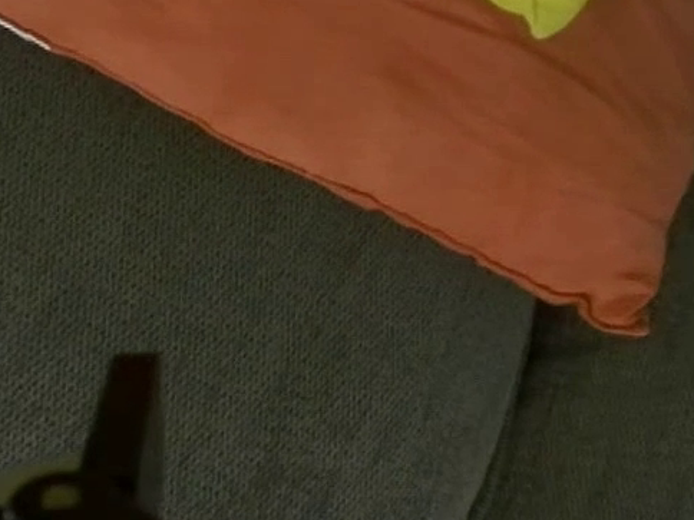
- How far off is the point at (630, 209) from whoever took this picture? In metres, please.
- Roughly 0.432 metres
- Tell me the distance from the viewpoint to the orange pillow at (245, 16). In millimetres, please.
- Roughly 356 millimetres
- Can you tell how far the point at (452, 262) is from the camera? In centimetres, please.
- Roughly 49.0 centimetres
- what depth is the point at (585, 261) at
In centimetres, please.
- Roughly 44.1 centimetres
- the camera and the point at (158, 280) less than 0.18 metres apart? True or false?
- False
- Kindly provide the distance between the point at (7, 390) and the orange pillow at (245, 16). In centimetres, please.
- Roughly 17.3 centimetres
